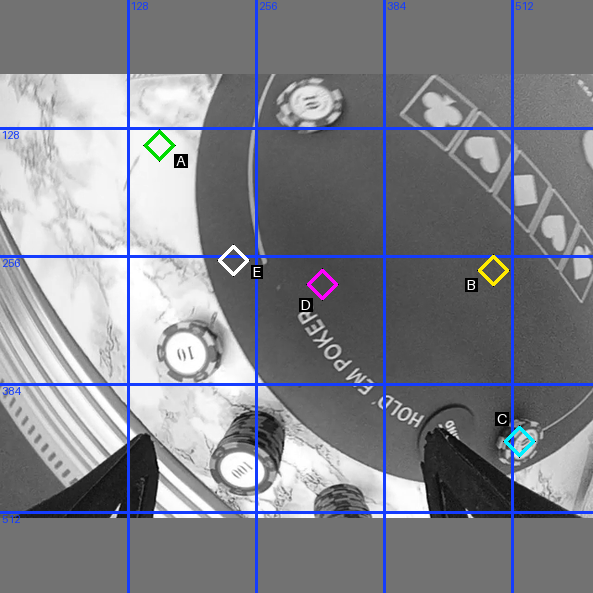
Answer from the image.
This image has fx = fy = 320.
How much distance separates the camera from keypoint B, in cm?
19.8 centimeters.

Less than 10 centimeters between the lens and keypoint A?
No.

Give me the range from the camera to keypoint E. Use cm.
20.1 centimeters.

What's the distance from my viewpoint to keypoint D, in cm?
20.1 centimeters.

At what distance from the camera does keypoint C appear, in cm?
18.8 centimeters.

